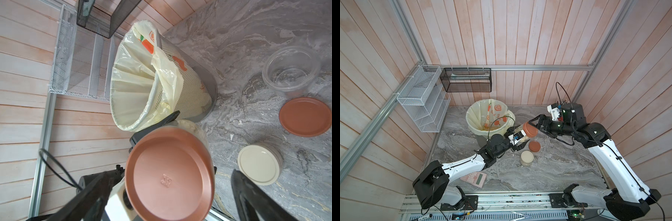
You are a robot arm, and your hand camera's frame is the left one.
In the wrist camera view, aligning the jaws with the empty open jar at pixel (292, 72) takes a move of 11.6 inches right and 0.8 inches up.
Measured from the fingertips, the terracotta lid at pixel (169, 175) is 0.6 inches away.
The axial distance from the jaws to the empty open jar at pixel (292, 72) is 10.1 inches.
